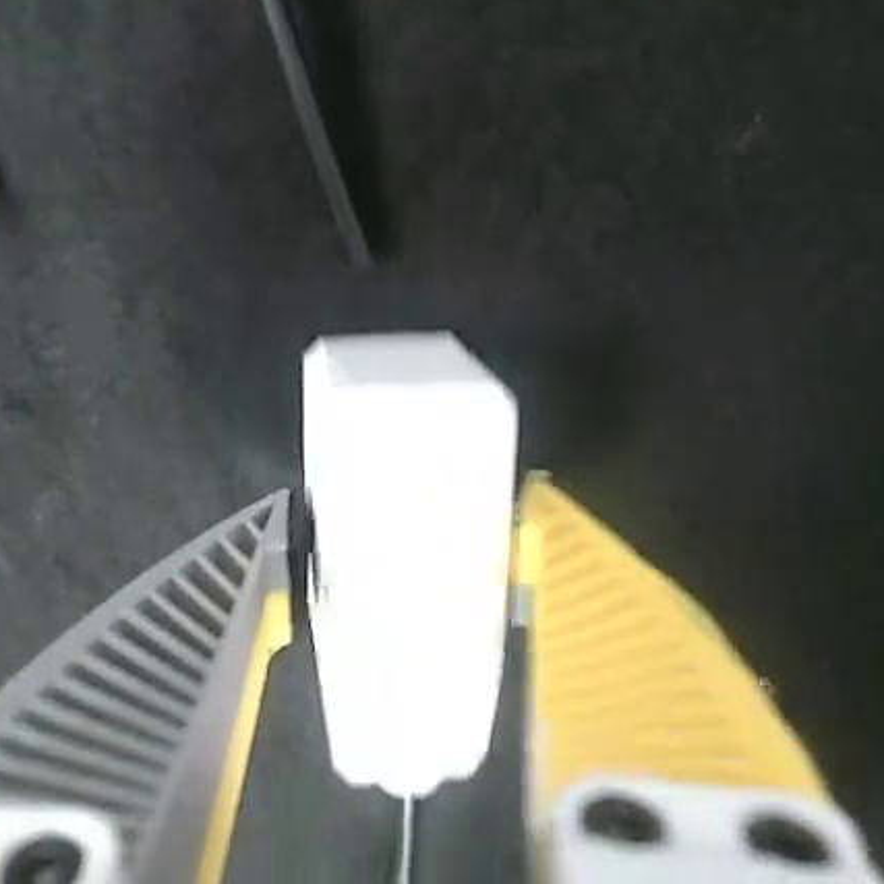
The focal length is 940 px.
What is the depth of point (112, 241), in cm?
12.1
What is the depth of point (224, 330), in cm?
12.5
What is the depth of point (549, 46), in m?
0.111
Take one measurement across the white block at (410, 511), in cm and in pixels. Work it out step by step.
Actual size ≈ 5.7 cm
Edge pixels: (410, 334), (410, 793)
Size in pixels = 793 − 334 = 459 px
